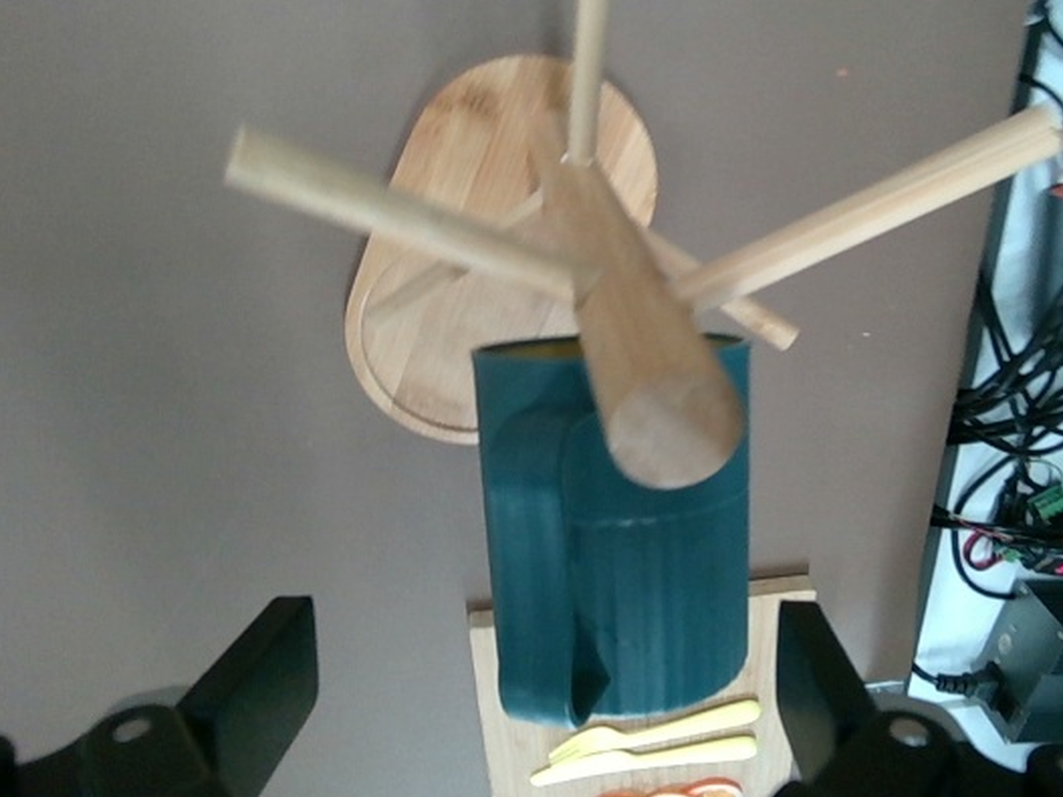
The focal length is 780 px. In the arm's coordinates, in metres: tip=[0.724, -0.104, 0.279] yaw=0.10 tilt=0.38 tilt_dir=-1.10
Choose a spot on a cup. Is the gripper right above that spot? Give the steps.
Cup: pixel (618, 574)
Spot straight below the gripper: (541, 608)
Offset right in the picture: about 0.018 m
Offset up in the picture: about 0.007 m
Picture right, in the arm's axes = (cos(yaw), sin(yaw)) = (cos(0.10), sin(0.10)) = (0.995, 0.100)
Picture up, in the arm's axes = (-sin(yaw), cos(yaw)) = (-0.100, 0.995)
Move = offset right * picture right + offset up * picture up = 0.018 * (0.995, 0.100) + 0.007 * (-0.100, 0.995) = (0.017, 0.009) m
New position = tip + move = (0.724, -0.104) + (0.017, 0.009) = (0.741, -0.095) m
Length of the move = sqrt(0.017^2 + 0.009^2) = 0.019 m
Lined up (within 0.02 m)? 0.019 < 0.02, so yes
